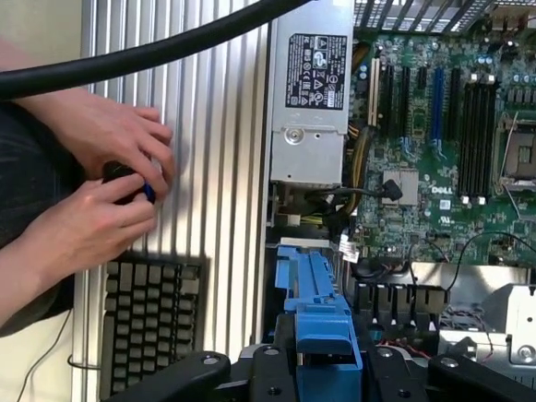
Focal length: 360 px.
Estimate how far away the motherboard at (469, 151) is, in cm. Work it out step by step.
Physical span ≈ 28.9 cm
Edges: (469, 35), (469, 263)
Span in pixels = 263 - 35 = 228 px
Depth = focal length * physical span / span in pixels = 360 * 28.9 / 228 = 45.6 cm
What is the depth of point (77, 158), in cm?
43.5
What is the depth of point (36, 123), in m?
0.410
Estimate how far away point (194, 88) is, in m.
0.488
